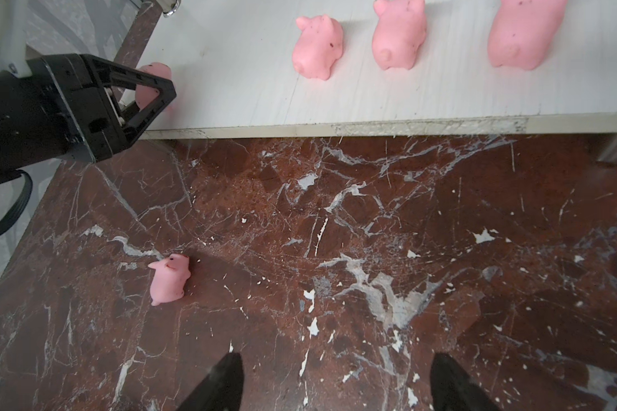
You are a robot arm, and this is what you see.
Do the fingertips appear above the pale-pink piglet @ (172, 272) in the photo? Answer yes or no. No
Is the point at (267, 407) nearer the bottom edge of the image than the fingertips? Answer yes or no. Yes
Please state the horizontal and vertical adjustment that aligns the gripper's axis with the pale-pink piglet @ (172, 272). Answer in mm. 155 left, then 94 down
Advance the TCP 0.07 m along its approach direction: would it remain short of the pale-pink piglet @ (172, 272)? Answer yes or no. Yes
